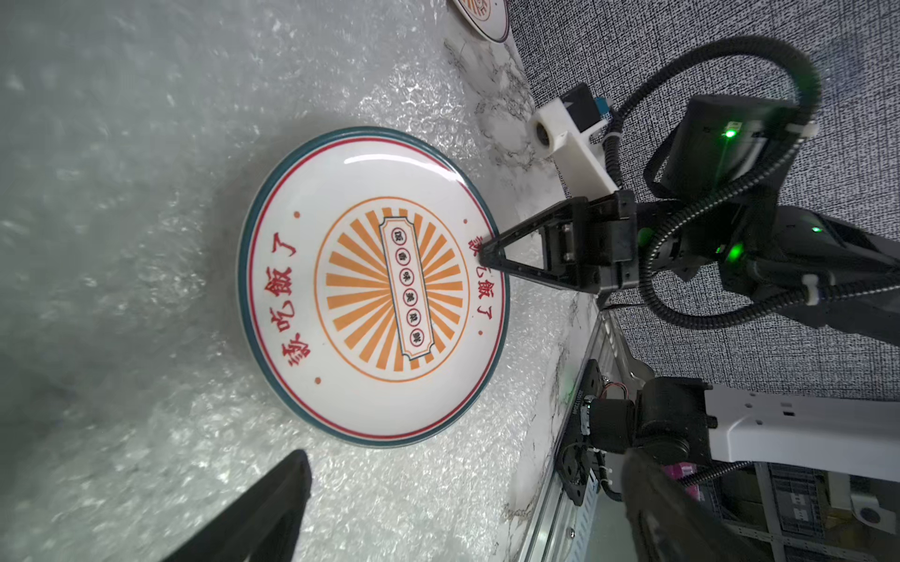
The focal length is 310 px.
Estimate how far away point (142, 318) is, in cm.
12.8
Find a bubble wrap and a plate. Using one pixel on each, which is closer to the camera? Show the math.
Bubble wrap: pixel (157, 100), depth ≈ 14.3 cm
Plate: pixel (376, 309), depth ≈ 20.5 cm
Comparison: 14.3 < 20.5
Closer to the camera: bubble wrap
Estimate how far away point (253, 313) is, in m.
0.150
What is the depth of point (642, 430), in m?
0.361
